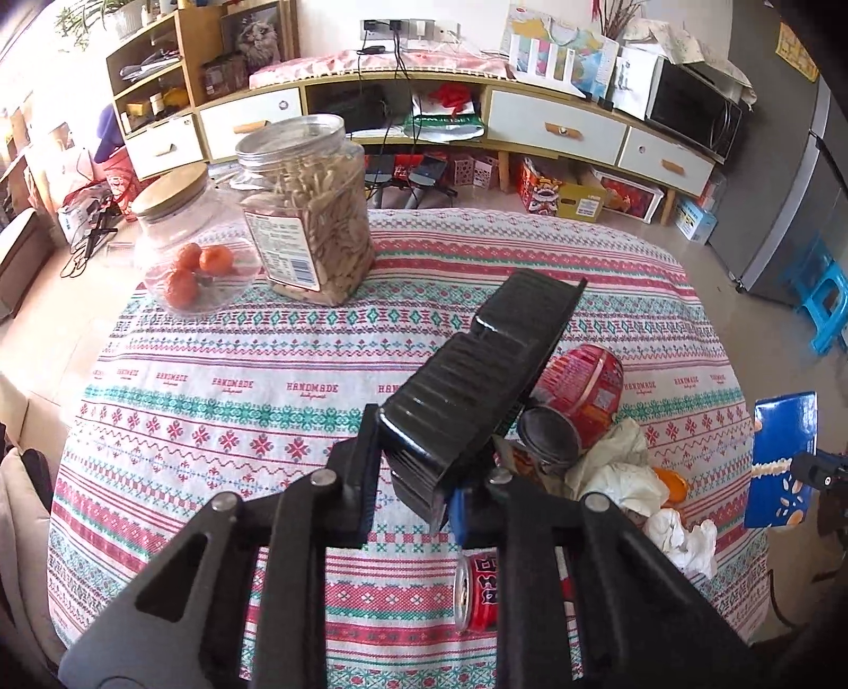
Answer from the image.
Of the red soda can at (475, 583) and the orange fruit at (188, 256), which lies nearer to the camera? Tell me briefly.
Should be the red soda can.
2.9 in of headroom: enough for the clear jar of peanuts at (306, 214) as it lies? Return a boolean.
False
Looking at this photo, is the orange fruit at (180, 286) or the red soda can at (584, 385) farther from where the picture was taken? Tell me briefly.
The orange fruit is further.
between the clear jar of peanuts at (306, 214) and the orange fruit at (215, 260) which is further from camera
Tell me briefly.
I think the orange fruit.
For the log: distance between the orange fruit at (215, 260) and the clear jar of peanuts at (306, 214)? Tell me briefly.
Looks like 6.0 in.
